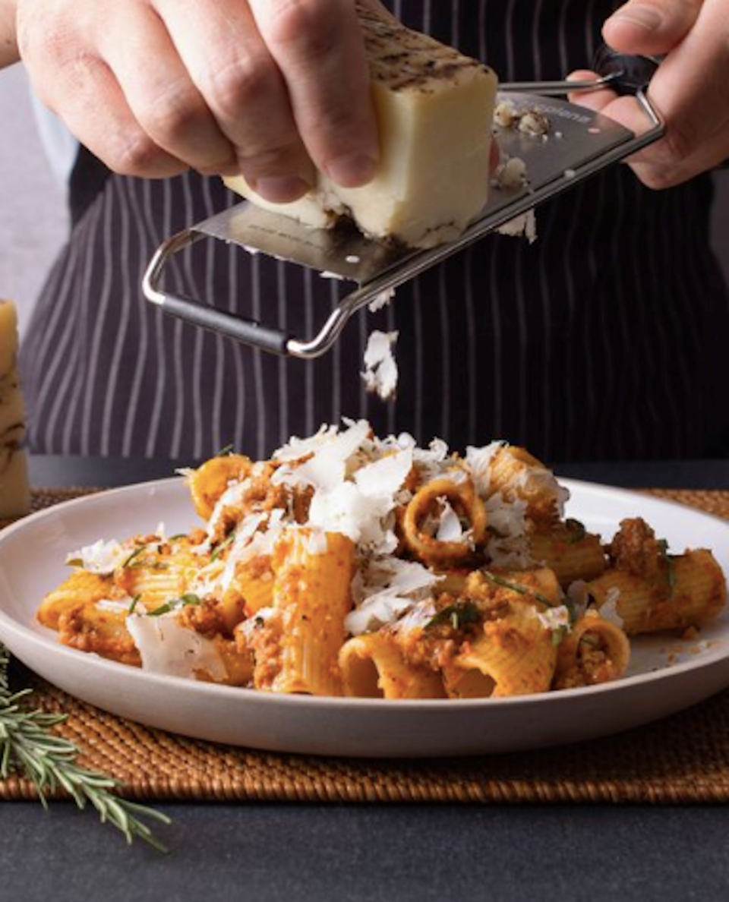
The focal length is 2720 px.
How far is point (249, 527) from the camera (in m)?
0.80
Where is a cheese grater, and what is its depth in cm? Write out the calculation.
Pixel: (402, 263)
Edges: (178, 317), (651, 105)
Size in the image = sqrt((651 - 178)**2 + (317 - 105)**2) = 518 px
Real size ~ 15.2 cm
Distance = focal length * real size / size in the image = 2720 * 15.2 / 518 = 79.8 cm
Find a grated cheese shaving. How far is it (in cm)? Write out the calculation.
Pixel: (380, 364)
Edges: (379, 331), (383, 399)
Size in the image = sqrt((383 - 379)**2 + (399 - 331)**2) = 68 px
Real size ~ 2.1 cm
Distance = focal length * real size / size in the image = 2720 * 2.1 / 68 = 84.0 cm
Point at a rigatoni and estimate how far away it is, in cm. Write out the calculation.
Pixel: (304, 615)
Edges: (289, 691), (320, 534)
Size in the image = sqrt((320 - 289)**2 + (691 - 534)**2) = 160 px
Real size ~ 4.5 cm
Distance = focal length * real size / size in the image = 2720 * 4.5 / 160 = 76.5 cm
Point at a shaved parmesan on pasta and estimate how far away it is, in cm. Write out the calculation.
Pixel: (174, 648)
Edges: (126, 624), (225, 673)
Size in the image = sqrt((225 - 126)**2 + (673 - 624)**2) = 110 px
Real size ~ 3.1 cm
Distance = focal length * real size / size in the image = 2720 * 3.1 / 110 = 76.7 cm
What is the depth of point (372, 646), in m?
0.74
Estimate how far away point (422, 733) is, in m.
0.72
